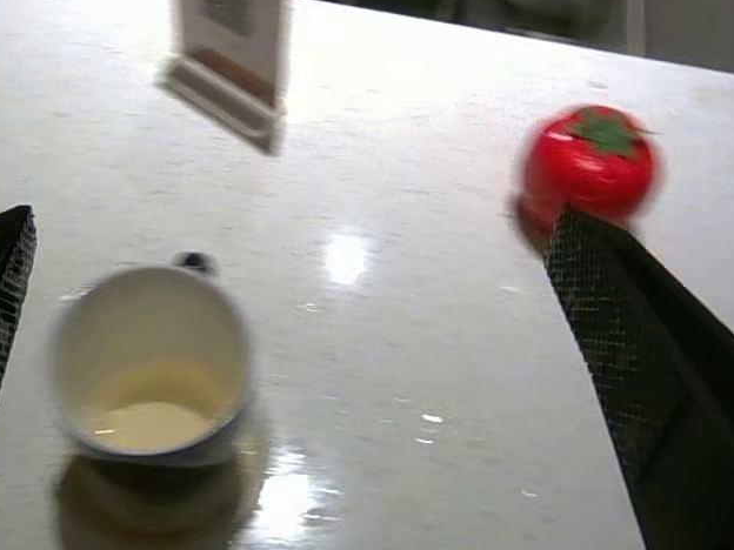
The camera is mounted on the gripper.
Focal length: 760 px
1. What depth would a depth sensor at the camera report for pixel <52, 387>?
0.297m
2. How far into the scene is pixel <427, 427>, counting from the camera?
0.411m
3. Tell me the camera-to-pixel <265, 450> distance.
0.393m
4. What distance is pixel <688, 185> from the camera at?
0.532m
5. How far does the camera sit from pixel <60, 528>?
0.357m
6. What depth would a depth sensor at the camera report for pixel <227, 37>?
0.501m
